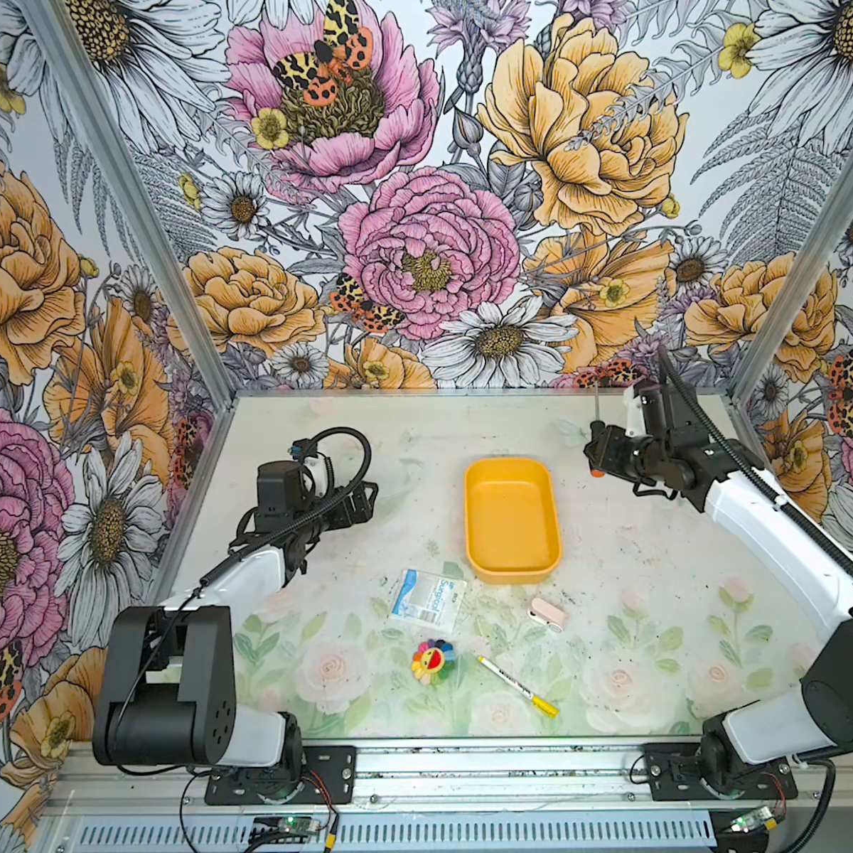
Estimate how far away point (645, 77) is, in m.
0.80
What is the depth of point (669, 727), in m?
0.80
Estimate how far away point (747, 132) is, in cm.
86.3
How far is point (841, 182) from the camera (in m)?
0.90
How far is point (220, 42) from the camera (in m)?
0.77
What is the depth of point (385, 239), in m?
0.99
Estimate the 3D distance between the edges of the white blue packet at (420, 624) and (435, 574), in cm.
8.7
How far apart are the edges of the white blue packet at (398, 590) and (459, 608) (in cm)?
10.9
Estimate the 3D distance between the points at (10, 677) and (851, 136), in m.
1.44
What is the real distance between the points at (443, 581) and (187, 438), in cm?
62.4
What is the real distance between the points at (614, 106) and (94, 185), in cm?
81.5
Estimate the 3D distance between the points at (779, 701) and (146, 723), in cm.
60.1
